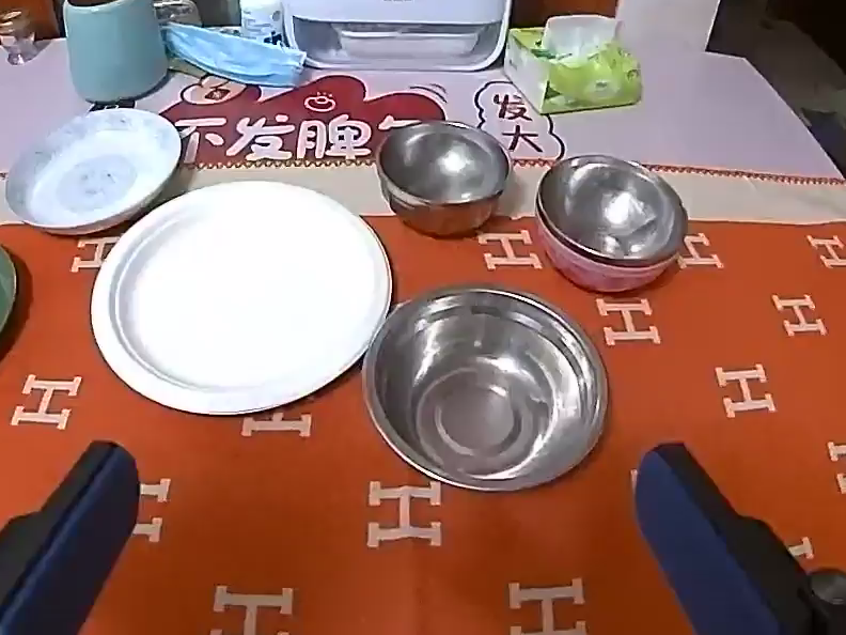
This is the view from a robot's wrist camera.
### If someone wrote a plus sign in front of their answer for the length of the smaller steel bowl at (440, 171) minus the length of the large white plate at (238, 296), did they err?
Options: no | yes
yes

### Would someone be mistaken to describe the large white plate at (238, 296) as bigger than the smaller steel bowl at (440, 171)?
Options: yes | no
no

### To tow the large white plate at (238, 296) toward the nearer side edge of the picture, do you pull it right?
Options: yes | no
no

